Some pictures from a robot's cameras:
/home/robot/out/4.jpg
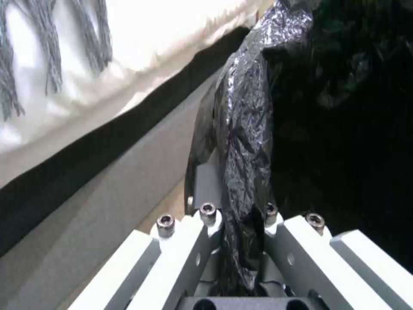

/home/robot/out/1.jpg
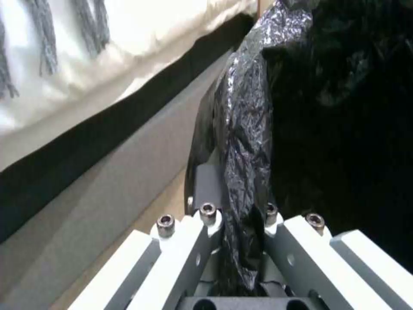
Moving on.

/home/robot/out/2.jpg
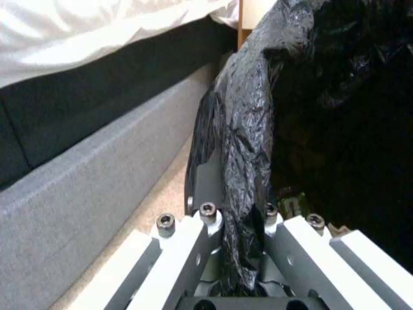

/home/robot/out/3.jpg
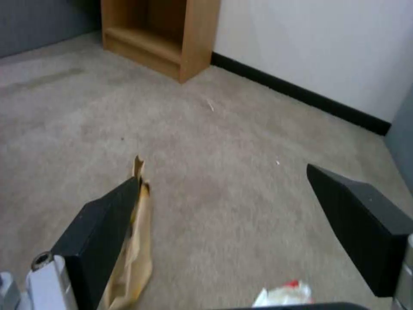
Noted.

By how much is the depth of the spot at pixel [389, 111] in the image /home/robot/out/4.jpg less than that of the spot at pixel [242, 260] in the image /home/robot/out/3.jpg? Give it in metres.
0.186 m.
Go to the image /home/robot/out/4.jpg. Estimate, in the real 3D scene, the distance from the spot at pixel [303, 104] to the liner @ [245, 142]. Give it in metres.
~0.109 m.
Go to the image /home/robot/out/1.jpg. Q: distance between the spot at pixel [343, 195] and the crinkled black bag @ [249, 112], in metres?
~0.173 m.
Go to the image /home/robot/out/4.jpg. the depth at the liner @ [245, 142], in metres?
~0.101 m.
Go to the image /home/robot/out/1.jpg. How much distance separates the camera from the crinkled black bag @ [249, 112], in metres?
~0.104 m.
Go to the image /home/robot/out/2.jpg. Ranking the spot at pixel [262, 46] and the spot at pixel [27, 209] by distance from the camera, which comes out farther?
The spot at pixel [27, 209].
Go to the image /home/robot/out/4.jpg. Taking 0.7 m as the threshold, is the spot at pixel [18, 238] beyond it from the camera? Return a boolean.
False
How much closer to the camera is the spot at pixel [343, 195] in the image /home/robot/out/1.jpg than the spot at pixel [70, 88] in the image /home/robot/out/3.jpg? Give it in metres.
0.411 m.
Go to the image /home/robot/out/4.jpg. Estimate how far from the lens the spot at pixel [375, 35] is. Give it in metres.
~0.153 m.
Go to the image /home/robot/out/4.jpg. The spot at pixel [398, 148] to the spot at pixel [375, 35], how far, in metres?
~0.080 m.
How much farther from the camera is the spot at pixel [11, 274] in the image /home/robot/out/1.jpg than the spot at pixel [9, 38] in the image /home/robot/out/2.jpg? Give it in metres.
0.106 m.
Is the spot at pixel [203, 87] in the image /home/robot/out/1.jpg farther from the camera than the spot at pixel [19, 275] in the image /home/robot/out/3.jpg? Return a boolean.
True
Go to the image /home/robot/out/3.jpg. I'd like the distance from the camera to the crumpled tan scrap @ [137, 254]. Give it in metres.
~0.291 m.
